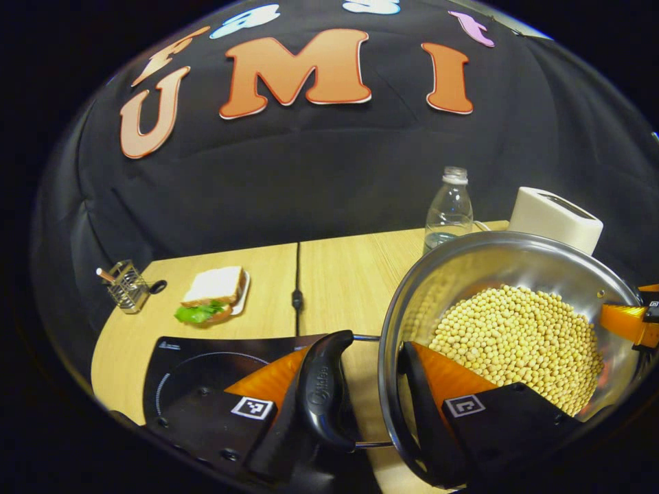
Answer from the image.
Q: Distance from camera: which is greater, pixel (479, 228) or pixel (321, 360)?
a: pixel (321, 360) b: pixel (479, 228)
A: b
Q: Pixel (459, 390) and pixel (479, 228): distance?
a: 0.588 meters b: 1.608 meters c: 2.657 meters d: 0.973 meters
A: a
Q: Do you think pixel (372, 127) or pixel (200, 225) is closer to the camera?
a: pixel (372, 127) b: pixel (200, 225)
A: a
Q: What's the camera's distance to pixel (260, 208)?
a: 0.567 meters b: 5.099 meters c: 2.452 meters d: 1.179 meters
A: a
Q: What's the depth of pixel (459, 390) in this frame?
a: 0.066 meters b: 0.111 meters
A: a
